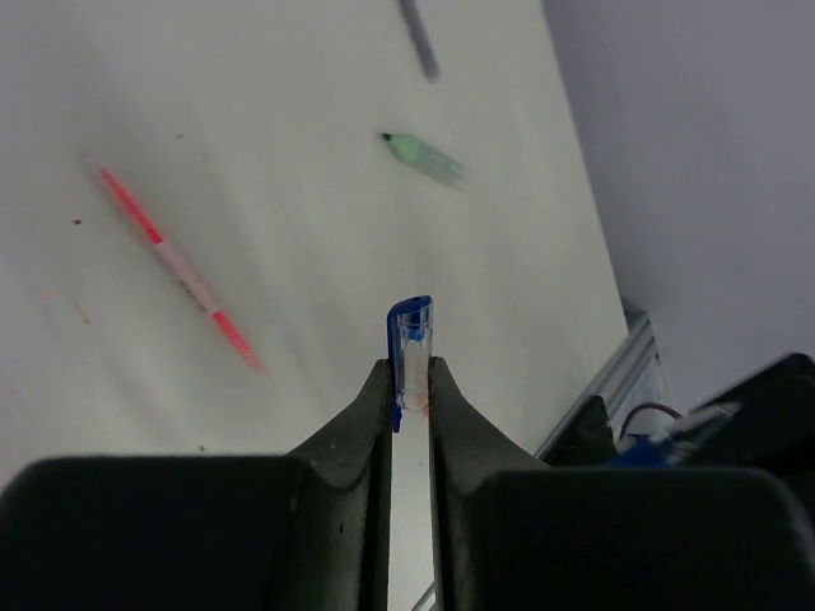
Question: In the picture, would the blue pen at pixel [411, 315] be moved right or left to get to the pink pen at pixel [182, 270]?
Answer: left

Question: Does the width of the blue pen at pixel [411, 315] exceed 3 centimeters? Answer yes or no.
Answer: no

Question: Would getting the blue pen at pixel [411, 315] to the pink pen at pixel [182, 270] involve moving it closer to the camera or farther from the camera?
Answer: farther

